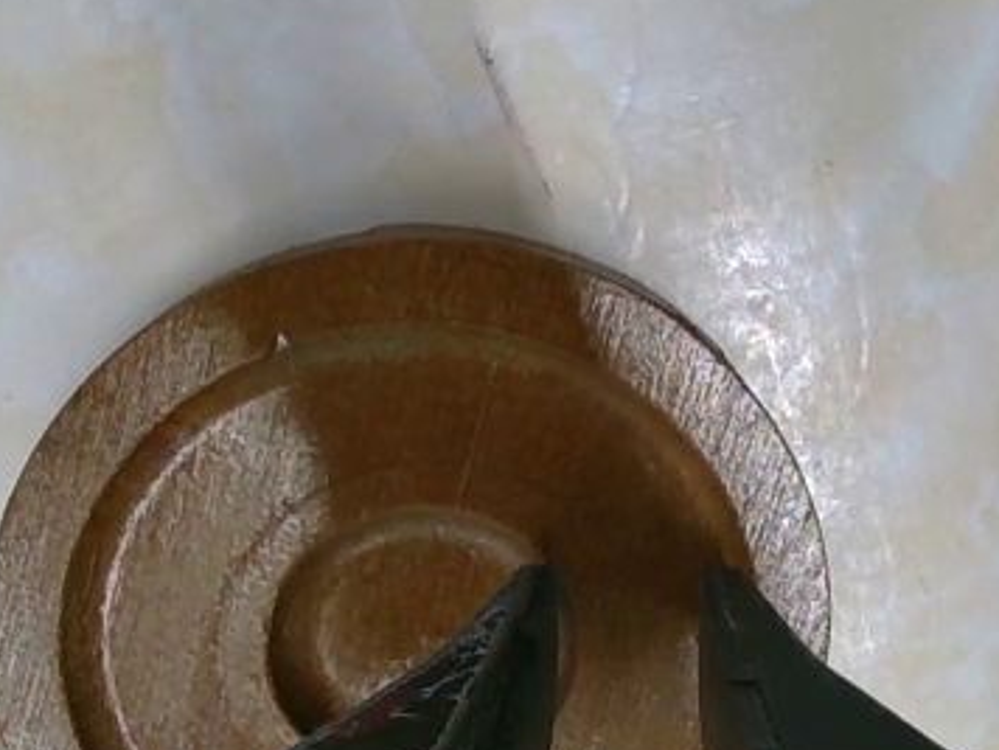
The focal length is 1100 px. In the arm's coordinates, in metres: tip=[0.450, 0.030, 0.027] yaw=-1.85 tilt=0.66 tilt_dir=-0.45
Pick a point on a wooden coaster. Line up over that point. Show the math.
Wooden coaster: pixel (296, 484)
Going straight down, the gripper lands at: (624, 583)
Error right in the image ≈ -0.043 m
Error up in the image ≈ 0.015 m
Image right, in the arm's axes = (cos(yaw), sin(yaw)) = (cos(-1.85), sin(-1.85)) = (-0.276, -0.961)
Image up, in the arm's axes = (-sin(yaw), cos(yaw)) = (0.961, -0.276)
Move = error right * image right + error up * image up = -0.043 * (-0.276, -0.961) + 0.015 * (0.961, -0.276) = (0.026, 0.037) m
New position = tip + move = (0.450, 0.030) + (0.026, 0.037) = (0.476, 0.067) m
Distance to move = sqrt(0.026^2 + 0.037^2) = 0.045 m
Already lined up (within 0.02 m)? 0.045 >= 0.02, so no
